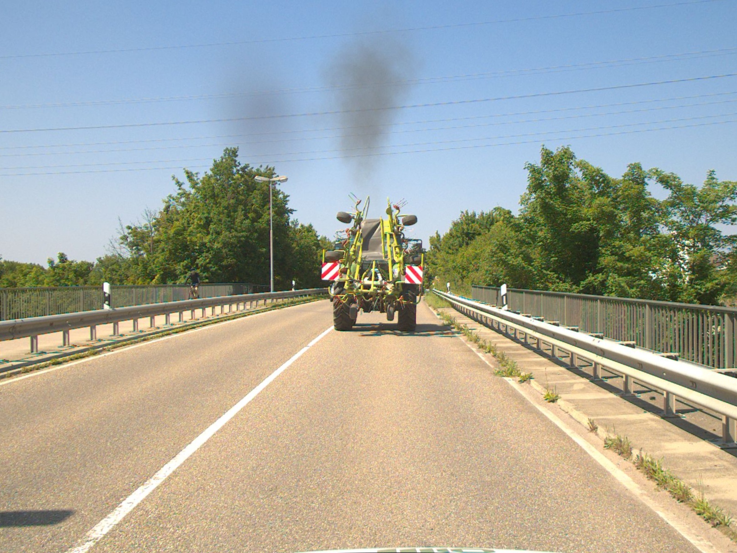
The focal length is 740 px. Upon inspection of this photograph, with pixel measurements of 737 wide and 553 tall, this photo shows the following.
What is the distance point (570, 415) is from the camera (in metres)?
8.21

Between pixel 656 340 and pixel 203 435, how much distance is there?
261 inches

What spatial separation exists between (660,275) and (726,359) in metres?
15.0

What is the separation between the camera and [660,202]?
22.8m

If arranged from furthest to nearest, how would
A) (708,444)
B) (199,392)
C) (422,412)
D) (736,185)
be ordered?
(736,185) > (199,392) > (422,412) > (708,444)

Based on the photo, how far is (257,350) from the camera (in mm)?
15370

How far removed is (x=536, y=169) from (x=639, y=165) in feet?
11.9

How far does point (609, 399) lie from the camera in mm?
8750

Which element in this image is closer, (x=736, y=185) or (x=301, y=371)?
(x=301, y=371)

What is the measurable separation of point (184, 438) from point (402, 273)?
40.9 feet

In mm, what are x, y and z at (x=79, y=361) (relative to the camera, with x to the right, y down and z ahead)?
(-5078, 1426, 13311)

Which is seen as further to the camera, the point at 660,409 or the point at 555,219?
the point at 555,219

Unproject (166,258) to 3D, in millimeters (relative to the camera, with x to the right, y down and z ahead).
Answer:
(-12697, -1085, 47210)

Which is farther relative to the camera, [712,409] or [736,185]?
[736,185]

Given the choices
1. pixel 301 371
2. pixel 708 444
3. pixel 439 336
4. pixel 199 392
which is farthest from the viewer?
pixel 439 336

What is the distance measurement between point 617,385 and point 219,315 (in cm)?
1983

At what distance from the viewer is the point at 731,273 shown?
22.4 m

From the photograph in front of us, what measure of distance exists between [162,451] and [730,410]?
478 cm

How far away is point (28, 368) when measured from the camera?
12.1m

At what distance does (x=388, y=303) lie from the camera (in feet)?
67.0

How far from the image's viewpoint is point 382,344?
16850 millimetres

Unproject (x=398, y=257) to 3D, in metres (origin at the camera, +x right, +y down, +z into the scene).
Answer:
(0.76, -0.45, 18.69)

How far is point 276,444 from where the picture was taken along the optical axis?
7.05m
